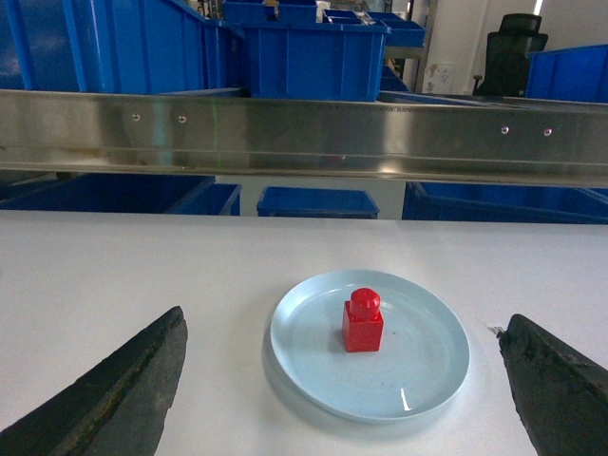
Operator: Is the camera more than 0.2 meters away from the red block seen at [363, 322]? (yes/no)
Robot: Yes
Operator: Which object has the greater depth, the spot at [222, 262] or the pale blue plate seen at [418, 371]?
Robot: the spot at [222, 262]
